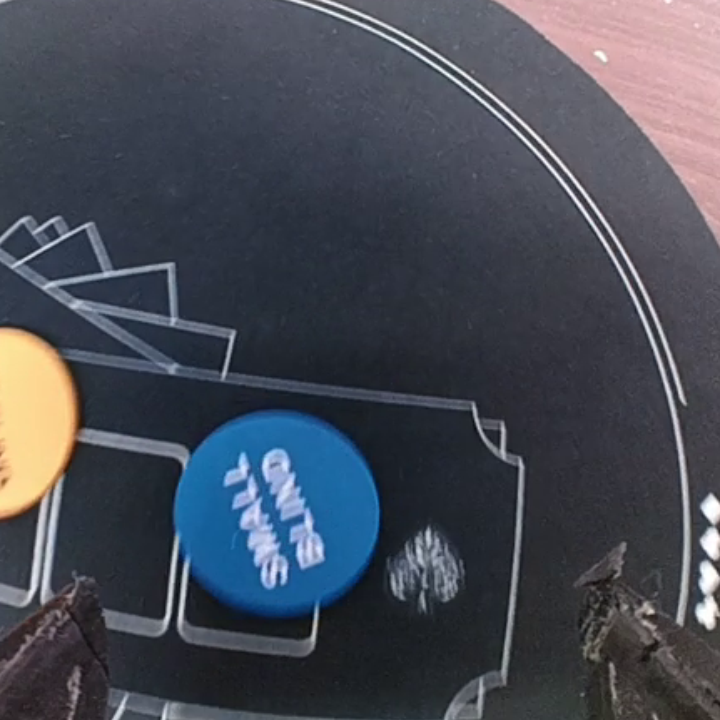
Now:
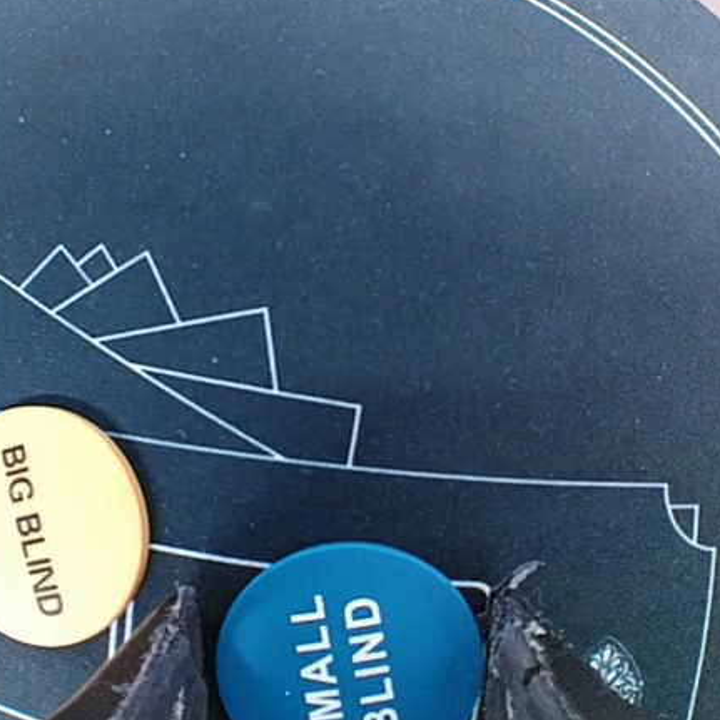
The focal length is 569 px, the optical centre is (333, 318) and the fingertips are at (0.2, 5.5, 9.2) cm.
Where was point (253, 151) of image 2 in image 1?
[170, 153]
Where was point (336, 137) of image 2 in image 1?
[232, 145]
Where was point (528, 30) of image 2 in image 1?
[391, 66]
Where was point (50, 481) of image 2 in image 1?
[4, 386]
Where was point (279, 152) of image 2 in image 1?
[189, 155]
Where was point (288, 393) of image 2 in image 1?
[182, 323]
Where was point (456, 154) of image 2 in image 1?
[320, 159]
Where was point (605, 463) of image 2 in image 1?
[422, 383]
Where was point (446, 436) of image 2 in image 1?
[297, 357]
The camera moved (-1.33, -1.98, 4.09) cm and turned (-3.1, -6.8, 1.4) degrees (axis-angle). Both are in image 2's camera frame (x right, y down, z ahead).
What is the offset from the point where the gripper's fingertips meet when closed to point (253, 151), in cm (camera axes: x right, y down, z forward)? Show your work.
In image 1: (170, 153)
Lens distortion: too large to triangulate
Depth ≈ 12.1 cm
Right of the camera ≈ -1.8 cm
Down from the camera ≈ -3.7 cm
From the fingertips = (right, down, depth) − fingertips = (-1.8, -3.7, 12.1) − (0.2, 5.5, 9.2) = (-2.0, -9.2, 2.9) cm
Between the fingers? no
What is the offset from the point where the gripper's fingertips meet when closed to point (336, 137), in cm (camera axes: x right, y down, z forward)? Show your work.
In image 1: (232, 145)
Lens distortion: too large to triangulate
Depth ≈ 12.1 cm
Right of the camera ≈ 0.1 cm
Down from the camera ≈ -4.0 cm
From the fingertips = (right, down, depth) − fingertips = (0.1, -4.0, 12.1) − (0.2, 5.5, 9.2) = (-0.1, -9.5, 2.9) cm
Between the fingers? no
